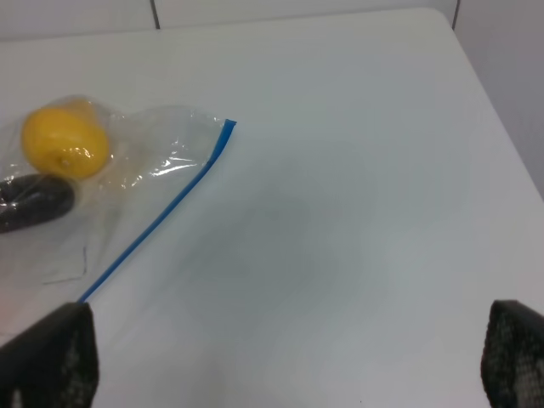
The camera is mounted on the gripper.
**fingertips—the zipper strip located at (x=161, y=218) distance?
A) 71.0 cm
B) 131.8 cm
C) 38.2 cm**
C

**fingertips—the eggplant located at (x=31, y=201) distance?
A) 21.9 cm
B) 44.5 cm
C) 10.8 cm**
B

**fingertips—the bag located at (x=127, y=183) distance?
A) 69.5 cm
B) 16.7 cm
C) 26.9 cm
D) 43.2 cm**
D

